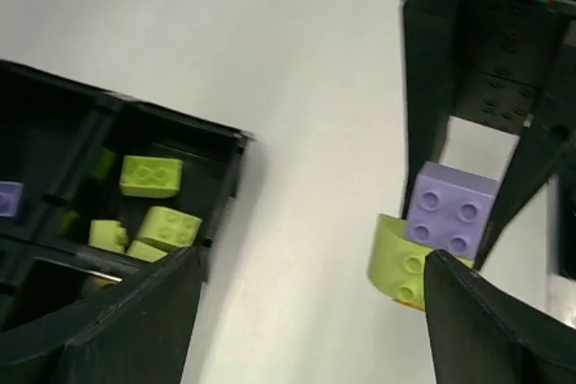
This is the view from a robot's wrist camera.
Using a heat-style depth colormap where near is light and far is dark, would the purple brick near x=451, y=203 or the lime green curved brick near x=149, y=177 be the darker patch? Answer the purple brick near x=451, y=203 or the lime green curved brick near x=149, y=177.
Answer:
the lime green curved brick
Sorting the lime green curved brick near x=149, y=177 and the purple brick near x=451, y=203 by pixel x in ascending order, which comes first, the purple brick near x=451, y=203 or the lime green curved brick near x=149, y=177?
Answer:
the lime green curved brick
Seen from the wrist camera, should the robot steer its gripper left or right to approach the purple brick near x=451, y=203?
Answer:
right
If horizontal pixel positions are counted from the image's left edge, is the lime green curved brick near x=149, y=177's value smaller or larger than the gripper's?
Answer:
smaller
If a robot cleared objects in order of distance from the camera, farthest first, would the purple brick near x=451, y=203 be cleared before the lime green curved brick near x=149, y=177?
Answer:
no
